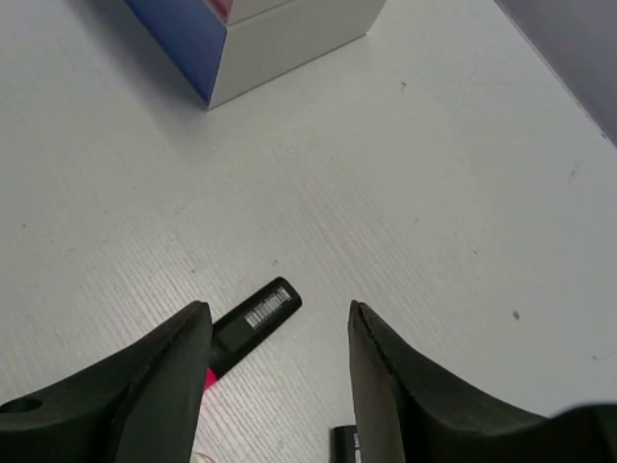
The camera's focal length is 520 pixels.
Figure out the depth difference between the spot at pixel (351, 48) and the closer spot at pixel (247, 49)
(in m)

Roughly 0.11 meters.

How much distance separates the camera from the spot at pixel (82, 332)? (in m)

Close to 0.28 meters.

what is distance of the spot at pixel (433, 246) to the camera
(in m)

Around 0.38 meters.

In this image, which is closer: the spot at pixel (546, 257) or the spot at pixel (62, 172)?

the spot at pixel (62, 172)

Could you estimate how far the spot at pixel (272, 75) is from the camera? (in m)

Roughly 0.39 meters.

